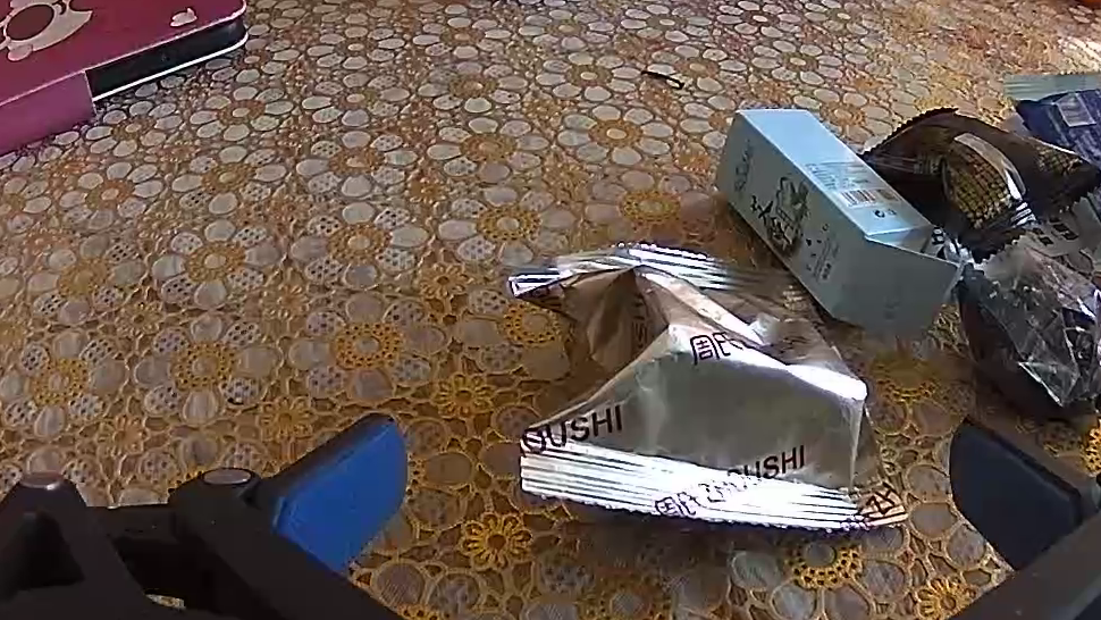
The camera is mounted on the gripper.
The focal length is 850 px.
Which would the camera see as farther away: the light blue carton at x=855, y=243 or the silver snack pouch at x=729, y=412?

The light blue carton.

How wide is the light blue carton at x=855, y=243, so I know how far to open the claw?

About 3.9 centimeters.

